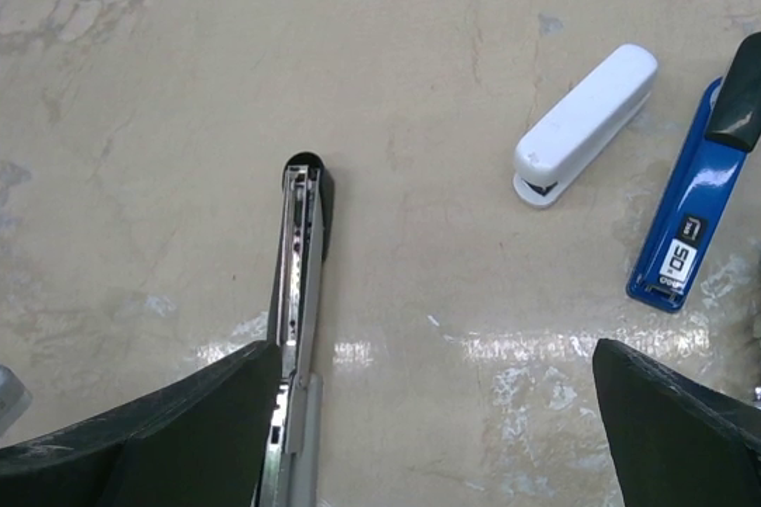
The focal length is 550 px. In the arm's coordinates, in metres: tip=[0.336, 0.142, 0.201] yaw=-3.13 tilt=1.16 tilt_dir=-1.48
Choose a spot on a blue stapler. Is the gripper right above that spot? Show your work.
Blue stapler: at (735, 108)
Spot straight below the gripper: (499, 402)
Gap right in the image ≈ 0.130 m
Gap up in the image ≈ 0.140 m
Image right, in the arm's axes = (cos(yaw), sin(yaw)) = (cos(-3.13), sin(-3.13)) = (-1.000, -0.012)
Image up, in the arm's axes = (-sin(yaw), cos(yaw)) = (0.012, -1.000)
Move = gap right * image right + gap up * image up = 0.130 * (-1.000, -0.012) + 0.140 * (0.012, -1.000) = (-0.128, -0.142) m
Target = tip + move = (0.336, 0.142) + (-0.128, -0.142) = (0.208, 0.000) m
Length of the move = sqrt((-0.128)^2 + (-0.142)^2) = 0.191 m
Lined up (within 0.02 m)? 0.191 >= 0.02, so no
